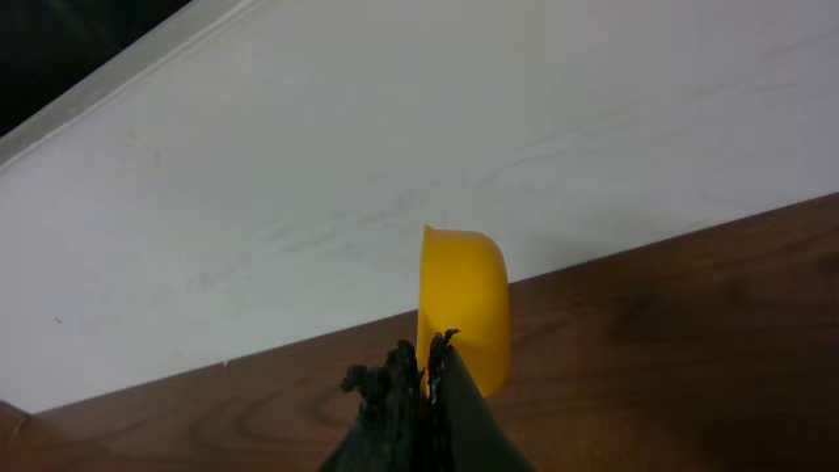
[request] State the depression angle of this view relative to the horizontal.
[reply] 33°
